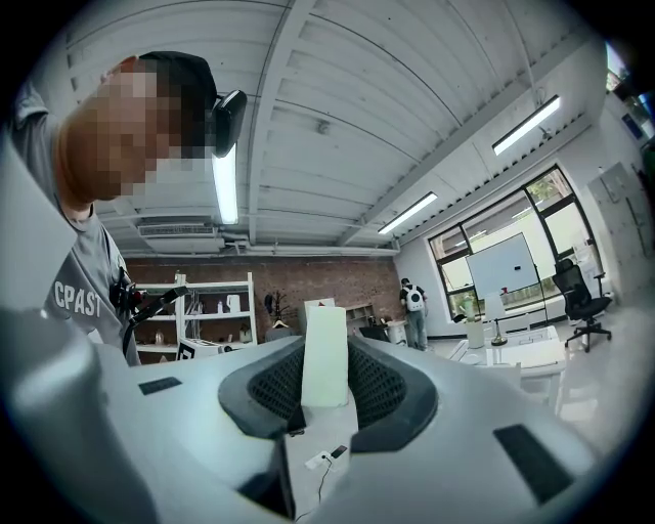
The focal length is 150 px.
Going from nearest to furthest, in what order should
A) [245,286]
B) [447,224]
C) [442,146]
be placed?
[442,146], [245,286], [447,224]

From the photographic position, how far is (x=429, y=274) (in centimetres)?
355.6

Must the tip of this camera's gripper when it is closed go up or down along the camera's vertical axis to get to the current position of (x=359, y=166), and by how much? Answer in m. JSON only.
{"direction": "up", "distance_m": 1.224}

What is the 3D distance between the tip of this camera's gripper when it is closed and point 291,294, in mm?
2936

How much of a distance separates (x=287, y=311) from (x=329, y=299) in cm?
84.9

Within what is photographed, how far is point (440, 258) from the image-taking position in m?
3.529

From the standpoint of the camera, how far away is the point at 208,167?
1288 millimetres

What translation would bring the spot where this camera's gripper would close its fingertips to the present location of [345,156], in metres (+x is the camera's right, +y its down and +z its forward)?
(0.189, -1.245, 1.461)

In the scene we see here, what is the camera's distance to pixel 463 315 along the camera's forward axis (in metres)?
2.820

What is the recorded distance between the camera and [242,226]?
2427mm

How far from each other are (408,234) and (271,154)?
12.470 ft

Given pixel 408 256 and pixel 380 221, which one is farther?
pixel 408 256

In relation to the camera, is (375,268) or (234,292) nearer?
(234,292)

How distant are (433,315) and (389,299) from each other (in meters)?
1.219

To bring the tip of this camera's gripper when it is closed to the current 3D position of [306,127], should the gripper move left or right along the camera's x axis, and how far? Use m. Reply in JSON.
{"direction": "left", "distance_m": 0.208}

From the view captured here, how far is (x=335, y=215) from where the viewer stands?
106.17 inches

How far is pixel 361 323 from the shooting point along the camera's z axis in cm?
324.8

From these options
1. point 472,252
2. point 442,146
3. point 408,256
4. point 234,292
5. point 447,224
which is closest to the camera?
point 442,146

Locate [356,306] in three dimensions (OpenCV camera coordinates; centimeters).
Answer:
(60.0, 101.5, 330.4)

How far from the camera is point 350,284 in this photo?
358.2 cm

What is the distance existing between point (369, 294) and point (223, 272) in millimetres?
3234

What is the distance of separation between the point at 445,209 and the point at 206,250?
4939 mm

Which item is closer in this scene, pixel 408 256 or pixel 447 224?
pixel 447 224

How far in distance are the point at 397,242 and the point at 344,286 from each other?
208.1 cm

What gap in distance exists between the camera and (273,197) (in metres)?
2.007

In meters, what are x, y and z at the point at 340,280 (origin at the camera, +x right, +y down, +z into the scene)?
(0.247, 0.465, 3.486)

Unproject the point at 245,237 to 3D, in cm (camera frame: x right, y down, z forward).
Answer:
(-141.3, -37.9, 239.7)
